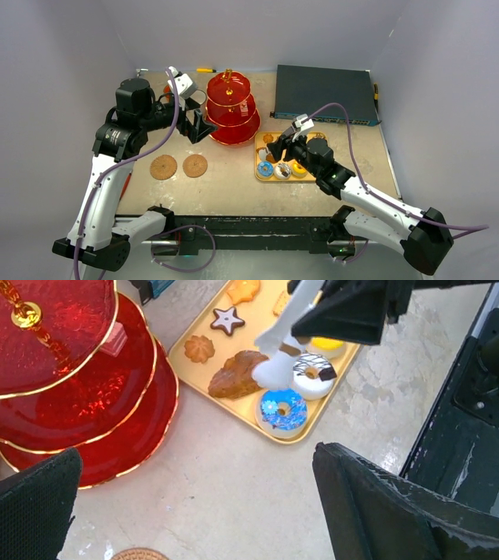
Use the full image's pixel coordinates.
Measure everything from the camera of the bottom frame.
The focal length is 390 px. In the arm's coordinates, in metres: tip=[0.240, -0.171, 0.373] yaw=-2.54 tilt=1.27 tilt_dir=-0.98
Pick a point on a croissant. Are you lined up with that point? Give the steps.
Croissant: at (237, 374)
Where the gripper would land if lowered vertically: (203, 531)
Gap right in the picture: about 0.043 m
Gap up in the picture: about 0.200 m
Picture right, in the arm's axes = (cos(yaw), sin(yaw)) = (cos(-2.54), sin(-2.54)) = (-0.824, -0.566)
Picture up, in the arm's axes = (-sin(yaw), cos(yaw)) = (0.566, -0.824)
Move = gap right * picture right + gap up * picture up = 0.043 * (-0.824, -0.566) + 0.200 * (0.566, -0.824) = (0.078, -0.189) m
New position = tip + move = (0.240, -0.171) + (0.078, -0.189) = (0.318, -0.360) m
Length of the move = sqrt(0.078^2 + (-0.189)^2) = 0.204 m
Lined up (within 0.02 m)? 0.204 >= 0.02, so no
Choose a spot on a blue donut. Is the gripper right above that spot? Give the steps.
Blue donut: at (280, 411)
Where the gripper would land if lowered vertically: (203, 531)
Gap right in the picture: about 0.098 m
Gap up in the picture: about 0.148 m
Picture right, in the arm's axes = (cos(yaw), sin(yaw)) = (cos(-2.54), sin(-2.54)) = (-0.824, -0.566)
Picture up, in the arm's axes = (-sin(yaw), cos(yaw)) = (0.566, -0.824)
Move = gap right * picture right + gap up * picture up = 0.098 * (-0.824, -0.566) + 0.148 * (0.566, -0.824) = (0.003, -0.177) m
New position = tip + move = (0.240, -0.171) + (0.003, -0.177) = (0.243, -0.348) m
Length of the move = sqrt(0.003^2 + (-0.177)^2) = 0.177 m
Lined up (within 0.02 m)? 0.177 >= 0.02, so no
